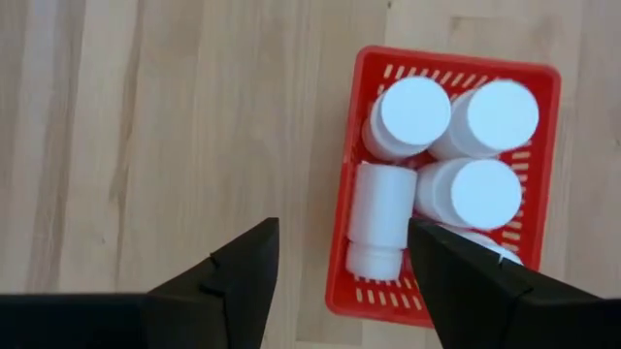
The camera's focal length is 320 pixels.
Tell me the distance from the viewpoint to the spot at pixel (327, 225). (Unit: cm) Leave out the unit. 23.4
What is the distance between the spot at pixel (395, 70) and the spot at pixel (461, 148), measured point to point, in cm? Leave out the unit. 6.2
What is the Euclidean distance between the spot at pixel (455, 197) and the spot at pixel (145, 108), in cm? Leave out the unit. 22.8
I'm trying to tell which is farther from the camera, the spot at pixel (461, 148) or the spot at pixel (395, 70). spot at pixel (395, 70)
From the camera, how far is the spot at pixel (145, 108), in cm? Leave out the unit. 24.2
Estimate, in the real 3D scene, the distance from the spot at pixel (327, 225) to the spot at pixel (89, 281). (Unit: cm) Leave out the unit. 19.0
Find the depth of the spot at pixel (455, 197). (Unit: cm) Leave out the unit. 15.8
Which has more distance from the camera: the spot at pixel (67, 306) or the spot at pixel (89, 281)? spot at pixel (89, 281)
